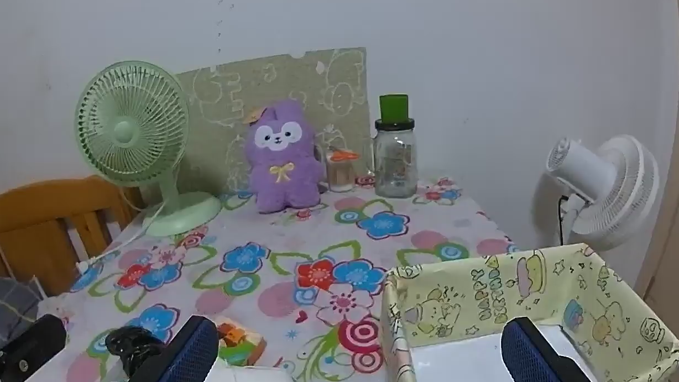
Question: From this photo, how wide is the purple plush toy @ [286, 171]?
Answer: About 12.6 cm.

Question: Tell me the distance from the viewpoint to the green fan @ [133, 114].
Answer: About 42.4 cm.

Question: the depth at the pale yellow patterned box @ [566, 286]?
Answer: About 27.7 cm.

Question: In this picture, how far from the camera is the purple plush toy @ [286, 171]?
Answer: About 59.2 cm.

